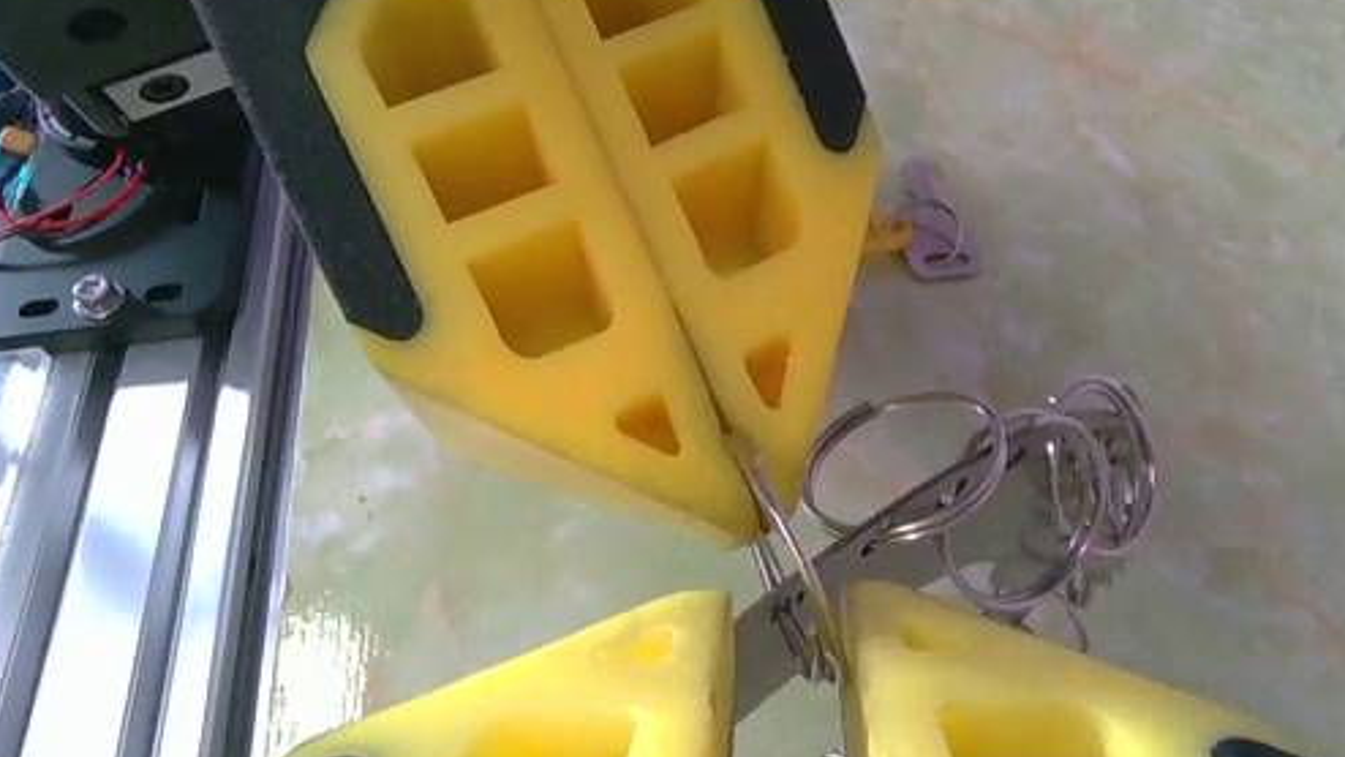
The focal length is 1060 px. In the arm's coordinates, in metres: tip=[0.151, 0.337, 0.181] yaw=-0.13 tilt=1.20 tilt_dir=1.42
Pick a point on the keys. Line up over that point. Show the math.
Keys: at (927, 238)
Where the gripper would land: below the image
Offset right in the image ≈ 0.056 m
Offset up in the image ≈ 0.196 m
Image right, in the arm's axes = (cos(yaw), sin(yaw)) = (cos(-0.13), sin(-0.13)) = (0.992, -0.130)
Image up, in the arm's axes = (-sin(yaw), cos(yaw)) = (0.130, 0.992)
Move = offset right · image right + offset up · image up = 0.056 · (0.992, -0.130) + 0.196 · (0.130, 0.992) = (0.081, 0.187) m
Goal = tip + move = (0.151, 0.337) + (0.081, 0.187) = (0.232, 0.524) m
Distance to move = √(0.081² + 0.187²) = 0.204 m
Already lined up (within 0.02 m)? 0.204 ≥ 0.02, so no
